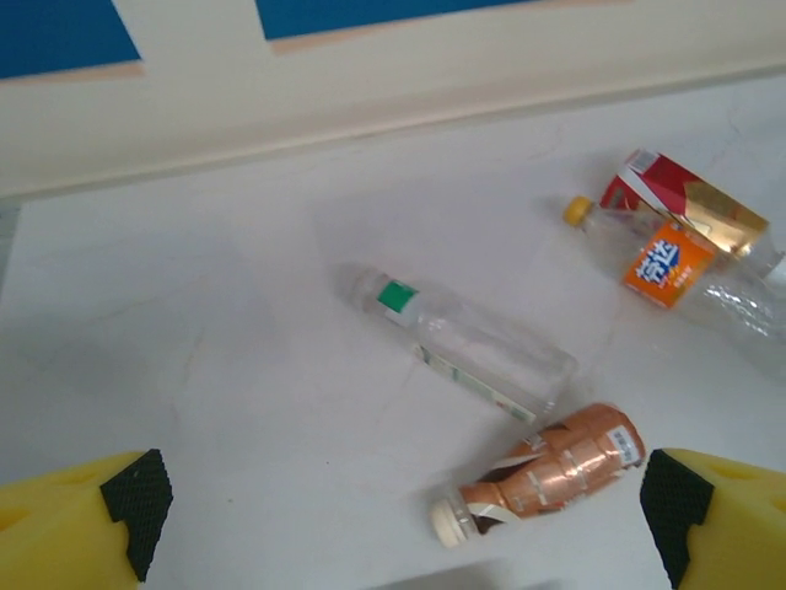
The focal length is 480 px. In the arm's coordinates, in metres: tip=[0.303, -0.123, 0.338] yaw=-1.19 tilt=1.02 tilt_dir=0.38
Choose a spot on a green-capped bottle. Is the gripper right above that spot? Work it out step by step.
Green-capped bottle: pixel (461, 350)
Where the gripper would land: (403, 568)
Offset right in the image ≈ 0.049 m
Offset up in the image ≈ 0.151 m
Image right, in the arm's axes = (cos(yaw), sin(yaw)) = (cos(-1.19), sin(-1.19)) = (0.372, -0.928)
Image up, in the arm's axes = (-sin(yaw), cos(yaw)) = (0.928, 0.372)
Move = offset right * image right + offset up * image up = 0.049 * (0.372, -0.928) + 0.151 * (0.928, 0.372) = (0.158, 0.011) m
Goal = tip + move = (0.303, -0.123) + (0.158, 0.011) = (0.461, -0.112) m
Distance to move = sqrt(0.158^2 + 0.011^2) = 0.158 m
Lined up (within 0.02 m)? 0.158 >= 0.02, so no
